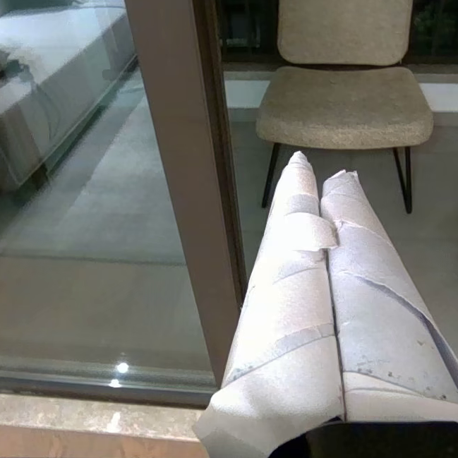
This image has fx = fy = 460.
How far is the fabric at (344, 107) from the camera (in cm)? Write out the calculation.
Real size ≈ 58.6 cm
Opposite edges: (259, 107), (429, 107)
Apparent size = 429 - 259 = 170 px
Depth = focal length * real size / apparent size = 460 * 58.6 / 170 = 158.6 cm
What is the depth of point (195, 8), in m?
0.502
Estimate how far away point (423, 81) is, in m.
2.018
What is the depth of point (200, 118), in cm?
58.8
